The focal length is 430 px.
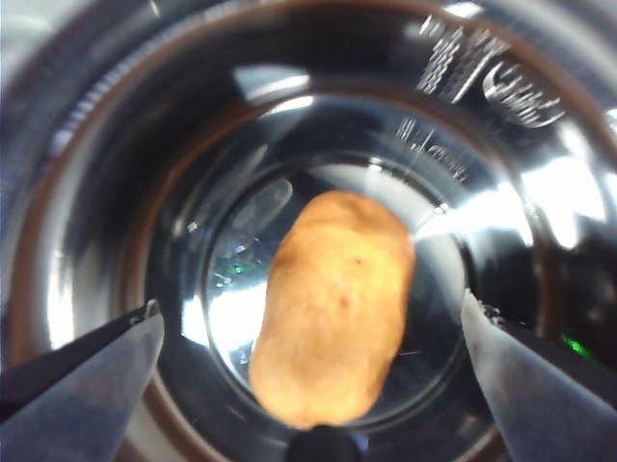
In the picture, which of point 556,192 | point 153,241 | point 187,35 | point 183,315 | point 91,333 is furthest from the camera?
point 183,315

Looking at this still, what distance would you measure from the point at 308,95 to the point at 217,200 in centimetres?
6.8

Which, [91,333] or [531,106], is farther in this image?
[531,106]

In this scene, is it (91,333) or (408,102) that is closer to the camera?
(91,333)

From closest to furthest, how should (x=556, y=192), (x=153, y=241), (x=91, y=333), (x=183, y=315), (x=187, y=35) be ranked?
(x=91, y=333)
(x=187, y=35)
(x=556, y=192)
(x=153, y=241)
(x=183, y=315)

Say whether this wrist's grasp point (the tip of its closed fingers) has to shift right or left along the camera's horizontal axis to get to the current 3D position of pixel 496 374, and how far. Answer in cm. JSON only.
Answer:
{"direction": "right", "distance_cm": 4.7}

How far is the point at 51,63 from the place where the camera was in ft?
0.414

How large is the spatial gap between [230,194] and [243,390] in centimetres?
9.9

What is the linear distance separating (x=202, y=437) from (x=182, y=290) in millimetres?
68

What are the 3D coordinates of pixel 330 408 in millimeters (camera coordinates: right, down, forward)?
(5, 61, 148)

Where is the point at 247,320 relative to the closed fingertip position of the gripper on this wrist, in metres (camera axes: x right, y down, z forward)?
(-0.036, 0.022, 0.094)

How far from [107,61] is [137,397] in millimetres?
99

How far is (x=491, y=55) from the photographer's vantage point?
149 mm

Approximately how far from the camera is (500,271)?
0.671 ft

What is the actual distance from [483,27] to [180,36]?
0.320 feet

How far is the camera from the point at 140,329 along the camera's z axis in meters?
0.112

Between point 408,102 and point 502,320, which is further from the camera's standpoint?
point 408,102

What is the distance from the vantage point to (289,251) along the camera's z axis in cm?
16.5

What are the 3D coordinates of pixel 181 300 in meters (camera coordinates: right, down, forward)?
(-0.066, 0.035, 0.214)

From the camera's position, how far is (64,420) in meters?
0.085

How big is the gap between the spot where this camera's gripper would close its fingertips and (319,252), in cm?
2.9

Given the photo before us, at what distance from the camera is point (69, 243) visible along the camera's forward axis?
15.4 cm

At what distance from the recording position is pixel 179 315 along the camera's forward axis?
21.3 cm

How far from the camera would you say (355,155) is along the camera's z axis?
0.227 m

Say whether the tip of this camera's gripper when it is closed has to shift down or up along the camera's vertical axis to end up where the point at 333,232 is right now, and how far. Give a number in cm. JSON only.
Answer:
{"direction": "up", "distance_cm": 2.5}

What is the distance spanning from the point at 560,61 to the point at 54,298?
0.610 ft

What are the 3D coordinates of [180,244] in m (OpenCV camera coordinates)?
(-0.065, 0.007, 0.208)
